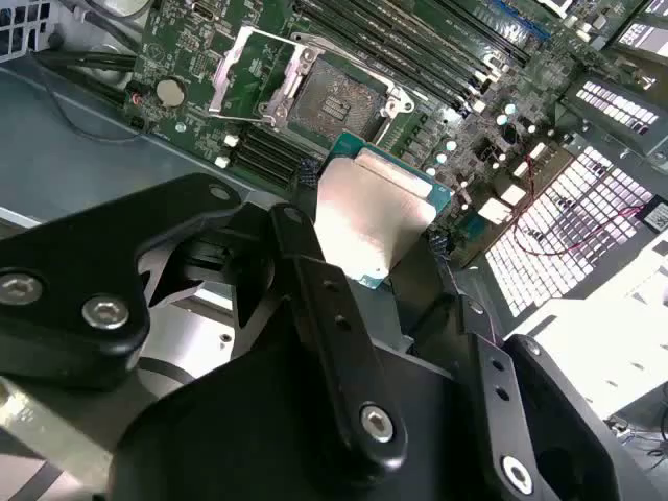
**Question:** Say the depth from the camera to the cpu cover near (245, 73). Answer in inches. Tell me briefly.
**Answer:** Depth: 11.9in.

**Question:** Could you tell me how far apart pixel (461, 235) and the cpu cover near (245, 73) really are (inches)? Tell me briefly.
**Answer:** Approximately 8.9in.

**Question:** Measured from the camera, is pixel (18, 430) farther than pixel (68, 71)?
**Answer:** Nope.

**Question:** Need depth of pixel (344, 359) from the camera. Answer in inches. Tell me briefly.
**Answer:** It's roughly 2.8in from the lens.

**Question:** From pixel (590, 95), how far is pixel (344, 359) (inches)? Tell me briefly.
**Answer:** My estimate is 11.6in.

